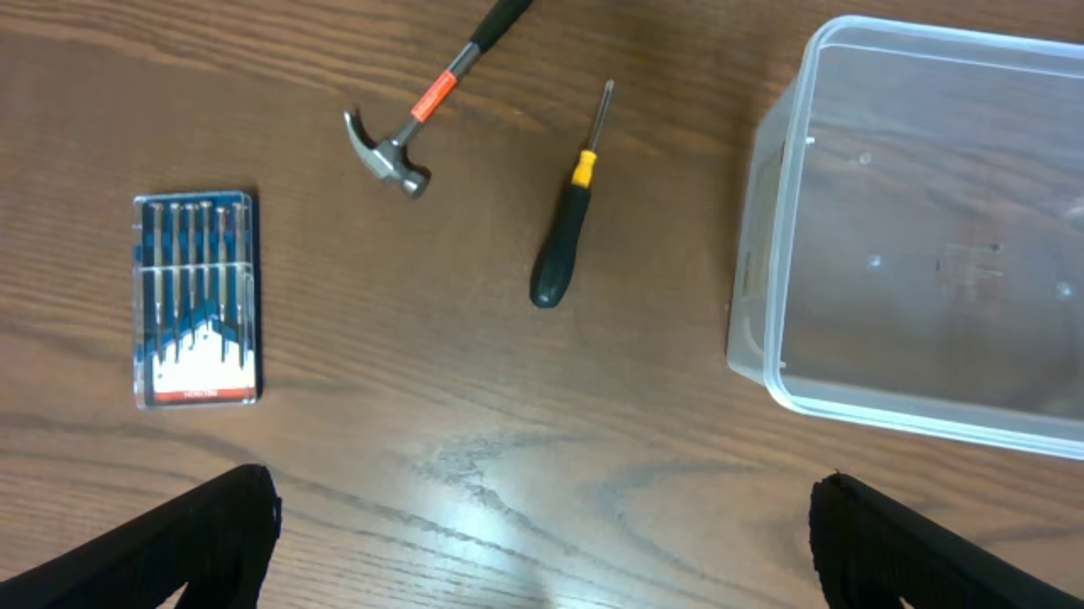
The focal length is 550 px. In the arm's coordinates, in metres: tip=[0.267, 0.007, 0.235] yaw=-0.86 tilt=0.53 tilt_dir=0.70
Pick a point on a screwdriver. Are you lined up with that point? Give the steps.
Screwdriver: pixel (554, 264)
Going straight down, the gripper lands at: (541, 388)
Error right in the picture: about 0.007 m
Error up in the picture: about 0.076 m
Picture right, in the arm's axes = (cos(yaw), sin(yaw)) = (cos(-0.86), sin(-0.86)) = (0.652, -0.758)
Picture up, in the arm's axes = (-sin(yaw), cos(yaw)) = (0.758, 0.652)
Move = error right * picture right + error up * picture up = 0.007 * (0.652, -0.758) + 0.076 * (0.758, 0.652) = (0.062, 0.044) m
Goal = tip + move = (0.267, 0.007) + (0.062, 0.044) = (0.329, 0.051) m
Length of the move = sqrt(0.062^2 + 0.044^2) = 0.076 m
Lined up (within 0.02 m)? 0.076 >= 0.02, so no
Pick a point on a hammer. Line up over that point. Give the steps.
Hammer: pixel (381, 154)
Going straight down, the gripper lands at: (541, 388)
Error right in the picture: about -0.101 m
Error up in the picture: about 0.145 m
Picture right, in the arm's axes = (cos(yaw), sin(yaw)) = (cos(-0.86), sin(-0.86)) = (0.652, -0.758)
Picture up, in the arm's axes = (-sin(yaw), cos(yaw)) = (0.758, 0.652)
Move = error right * picture right + error up * picture up = -0.101 * (0.652, -0.758) + 0.145 * (0.758, 0.652) = (0.044, 0.171) m
Goal = tip + move = (0.267, 0.007) + (0.044, 0.171) = (0.311, 0.178) m
Length of the move = sqrt(0.044^2 + 0.171^2) = 0.177 m
Already lined up (within 0.02 m)? 0.177 >= 0.02, so no
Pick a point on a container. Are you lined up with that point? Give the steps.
Container: pixel (908, 307)
Going straight down, the gripper lands at: (541, 388)
Error right in the picture: about 0.228 m
Error up in the picture: about 0.052 m
Picture right, in the arm's axes = (cos(yaw), sin(yaw)) = (cos(-0.86), sin(-0.86)) = (0.652, -0.758)
Picture up, in the arm's axes = (-sin(yaw), cos(yaw)) = (0.758, 0.652)
Move = error right * picture right + error up * picture up = 0.228 * (0.652, -0.758) + 0.052 * (0.758, 0.652) = (0.188, -0.139) m
Goal = tip + move = (0.267, 0.007) + (0.188, -0.139) = (0.455, -0.132) m
Length of the move = sqrt(0.188^2 + (-0.139)^2) = 0.234 m
Lined up (within 0.02 m)? 0.234 >= 0.02, so no
